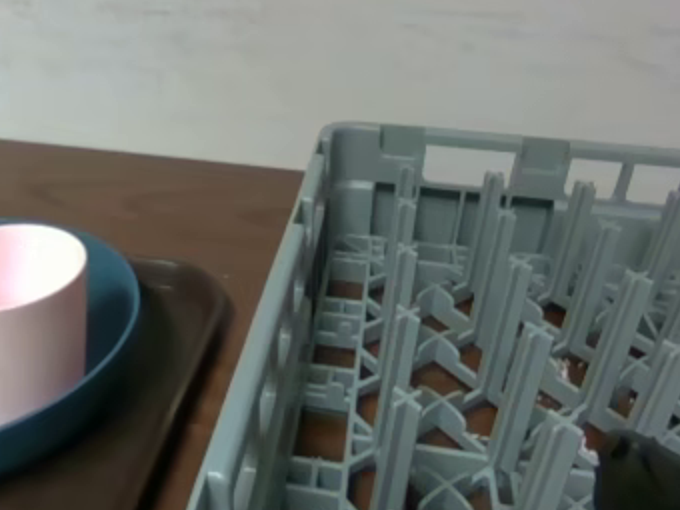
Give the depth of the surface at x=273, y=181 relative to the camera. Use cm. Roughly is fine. 60 cm
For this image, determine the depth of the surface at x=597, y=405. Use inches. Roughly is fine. 14 in
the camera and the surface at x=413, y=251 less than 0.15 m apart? no
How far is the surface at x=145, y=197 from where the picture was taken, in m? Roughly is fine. 0.55 m
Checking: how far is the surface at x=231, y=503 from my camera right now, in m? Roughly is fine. 0.18 m
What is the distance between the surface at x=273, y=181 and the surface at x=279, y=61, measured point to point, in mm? 108 mm
